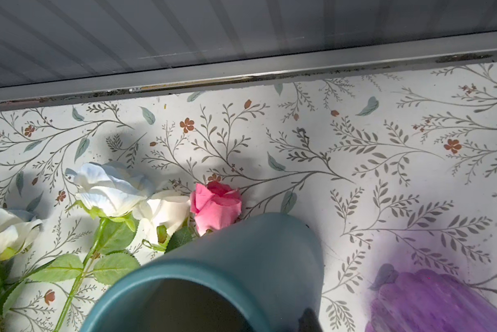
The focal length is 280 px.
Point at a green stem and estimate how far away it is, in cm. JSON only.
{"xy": [93, 254], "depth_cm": 31.7}
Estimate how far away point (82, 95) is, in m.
0.391
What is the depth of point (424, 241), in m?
0.273
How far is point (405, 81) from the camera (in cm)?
30.5
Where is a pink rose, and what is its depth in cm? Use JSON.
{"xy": [214, 199], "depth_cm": 26.8}
